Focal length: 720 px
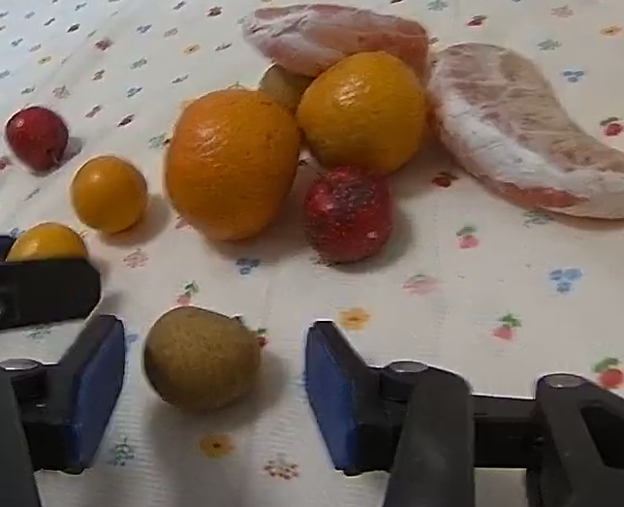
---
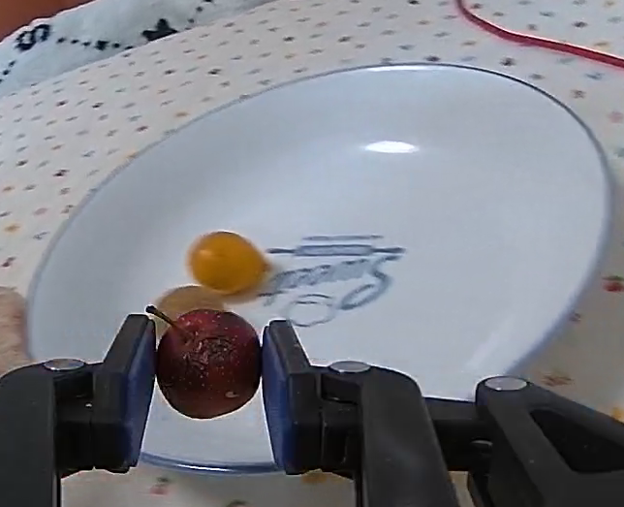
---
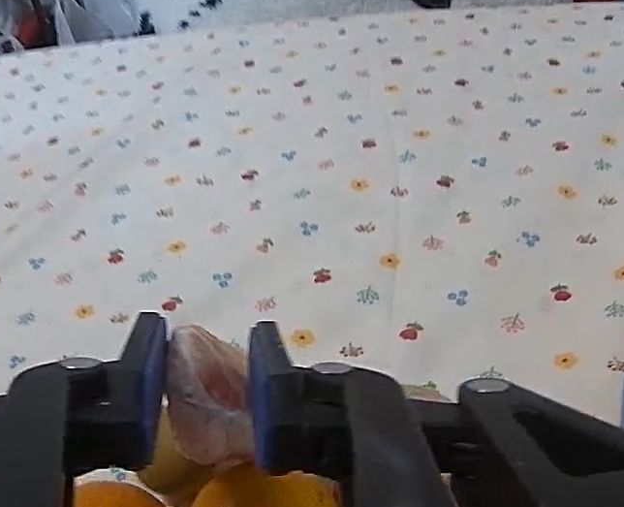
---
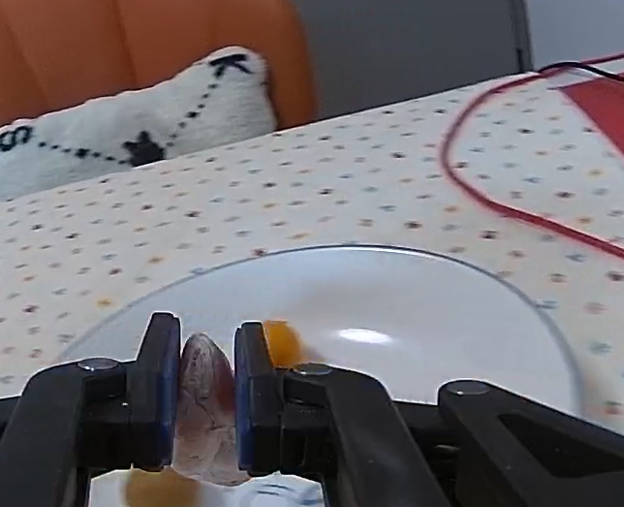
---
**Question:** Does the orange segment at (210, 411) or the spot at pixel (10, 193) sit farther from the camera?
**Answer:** spot at pixel (10, 193)

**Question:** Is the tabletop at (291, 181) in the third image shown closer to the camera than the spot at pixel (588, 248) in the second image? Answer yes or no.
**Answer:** no

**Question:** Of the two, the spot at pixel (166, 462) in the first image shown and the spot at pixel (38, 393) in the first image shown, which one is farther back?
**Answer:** spot at pixel (166, 462) in the first image shown

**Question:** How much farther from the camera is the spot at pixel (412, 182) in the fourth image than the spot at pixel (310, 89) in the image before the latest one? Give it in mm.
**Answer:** 60

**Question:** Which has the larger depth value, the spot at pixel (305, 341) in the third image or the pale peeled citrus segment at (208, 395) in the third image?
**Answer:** spot at pixel (305, 341) in the third image

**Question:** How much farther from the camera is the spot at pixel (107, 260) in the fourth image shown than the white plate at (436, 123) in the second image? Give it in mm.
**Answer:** 148

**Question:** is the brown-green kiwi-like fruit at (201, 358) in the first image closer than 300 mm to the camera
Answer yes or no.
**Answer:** yes

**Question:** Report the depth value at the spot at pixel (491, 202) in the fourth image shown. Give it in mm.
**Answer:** 395

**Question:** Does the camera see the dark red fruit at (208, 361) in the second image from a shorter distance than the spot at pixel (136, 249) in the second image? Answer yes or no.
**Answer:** yes

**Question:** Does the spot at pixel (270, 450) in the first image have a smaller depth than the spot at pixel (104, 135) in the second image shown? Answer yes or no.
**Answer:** yes

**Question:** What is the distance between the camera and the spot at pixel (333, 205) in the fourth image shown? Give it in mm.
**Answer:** 442

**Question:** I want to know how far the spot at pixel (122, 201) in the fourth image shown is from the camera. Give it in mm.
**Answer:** 513

